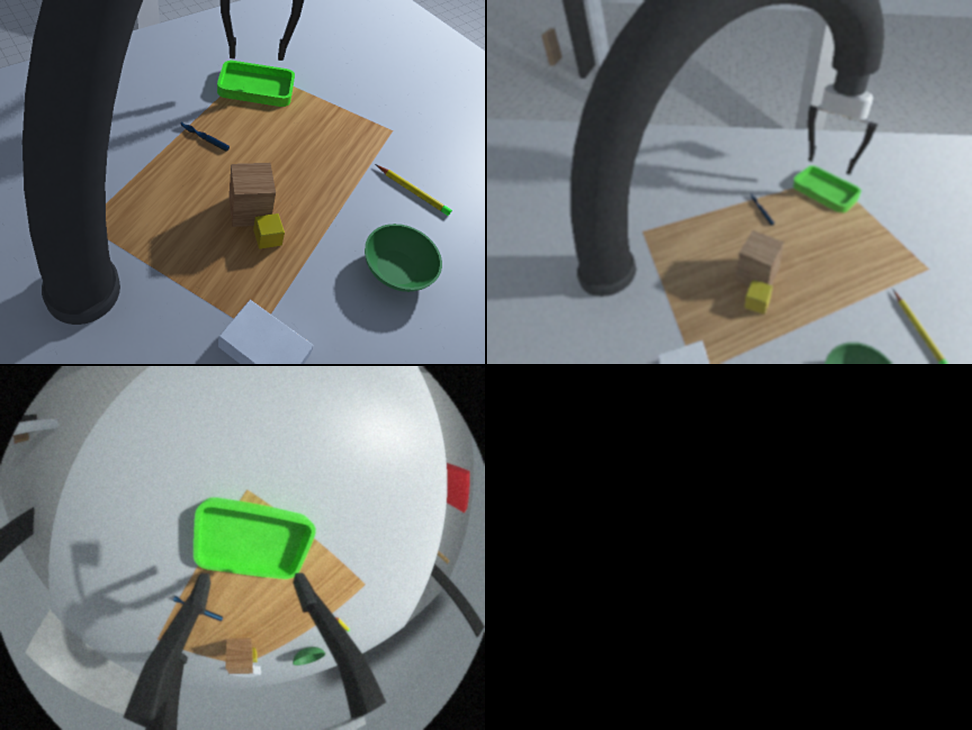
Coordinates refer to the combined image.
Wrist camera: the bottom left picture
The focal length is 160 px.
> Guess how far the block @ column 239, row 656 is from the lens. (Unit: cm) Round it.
27
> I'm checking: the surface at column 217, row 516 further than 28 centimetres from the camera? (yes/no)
no
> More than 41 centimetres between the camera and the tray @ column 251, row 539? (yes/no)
no
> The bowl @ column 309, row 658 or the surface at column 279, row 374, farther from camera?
bowl @ column 309, row 658
